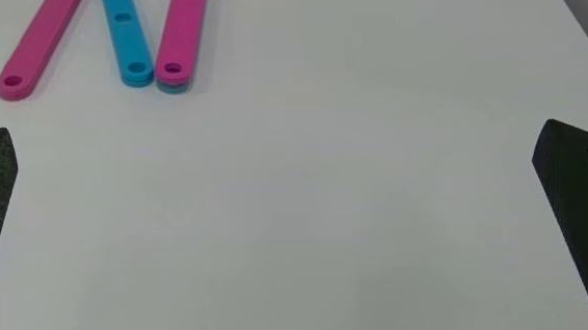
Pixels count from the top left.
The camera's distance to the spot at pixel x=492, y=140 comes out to 35.9cm.
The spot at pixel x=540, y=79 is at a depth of 40.8cm.
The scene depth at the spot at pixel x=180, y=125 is 33.4cm.
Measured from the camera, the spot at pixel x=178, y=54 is 35.9cm away.
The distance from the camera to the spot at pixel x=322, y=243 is 28.8cm.
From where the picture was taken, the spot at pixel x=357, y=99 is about 37.0cm away.
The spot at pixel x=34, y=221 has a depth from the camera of 27.4cm.
